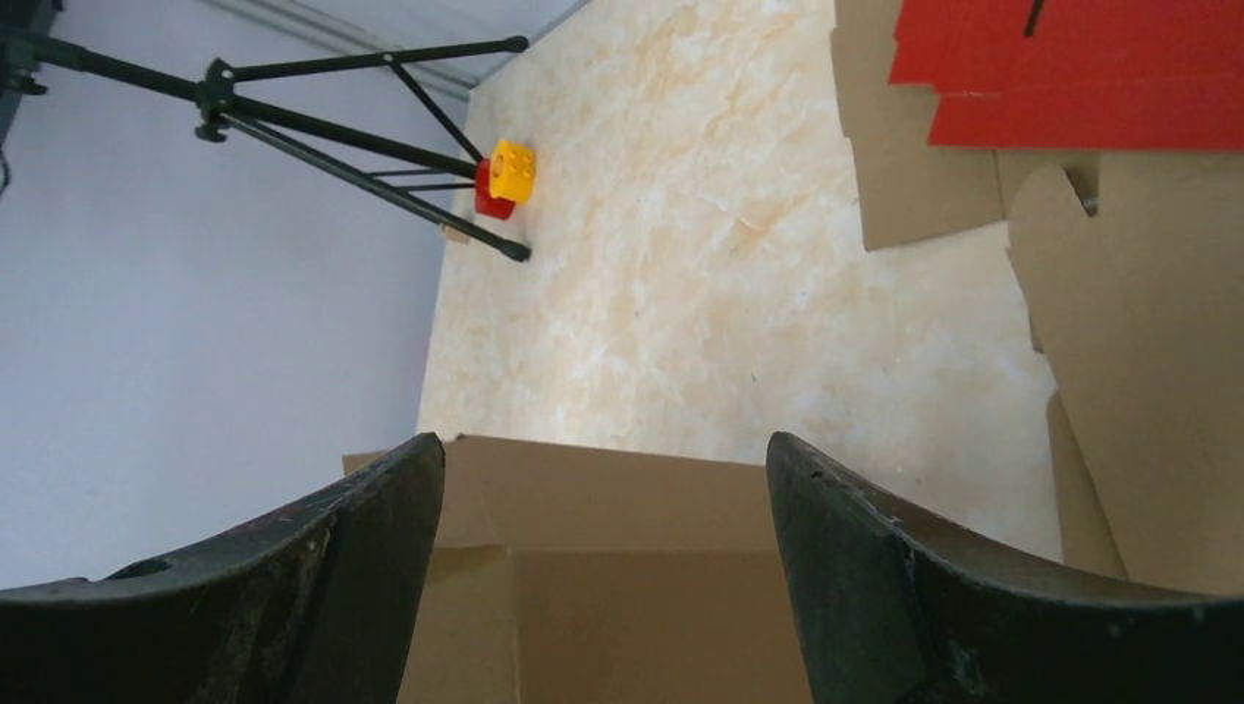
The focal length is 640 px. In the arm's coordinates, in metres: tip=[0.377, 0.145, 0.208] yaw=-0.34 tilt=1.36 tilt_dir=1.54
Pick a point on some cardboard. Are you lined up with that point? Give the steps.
Cardboard: at (606, 585)
Spot straight below the gripper: (991, 498)
Error right in the image ≈ -0.035 m
Error up in the image ≈ -0.033 m
Image right, in the arm's axes = (cos(yaw), sin(yaw)) = (cos(-0.34), sin(-0.34)) = (0.943, -0.333)
Image up, in the arm's axes = (-sin(yaw), cos(yaw)) = (0.333, 0.943)
Move = error right × image right + error up × image up = -0.035 × (0.943, -0.333) + (-0.033) × (0.333, 0.943) = (-0.044, -0.019) m
New position = tip + move = (0.377, 0.145) + (-0.044, -0.019) = (0.333, 0.126) m
Distance to move = √((-0.044)² + (-0.019)²) = 0.048 m
Lined up (within 0.02 m)? 0.048 ≥ 0.02, so no
